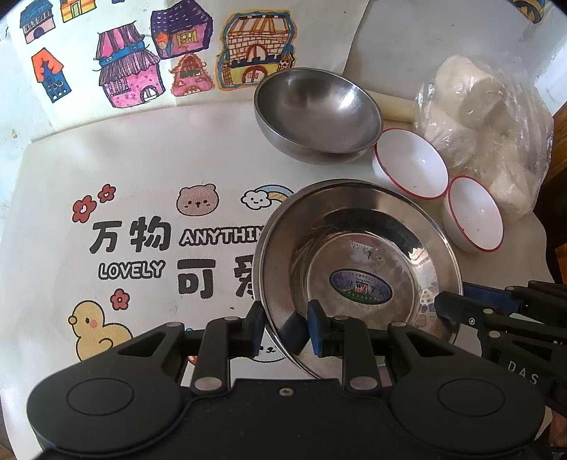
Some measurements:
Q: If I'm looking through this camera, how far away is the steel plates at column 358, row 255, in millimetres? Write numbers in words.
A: One hundred eighty-six millimetres.
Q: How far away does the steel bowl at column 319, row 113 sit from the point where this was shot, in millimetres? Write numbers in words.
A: Two hundred forty-nine millimetres.
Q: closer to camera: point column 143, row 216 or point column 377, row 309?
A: Point column 377, row 309.
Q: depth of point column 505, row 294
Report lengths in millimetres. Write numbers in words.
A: One hundred forty millimetres.
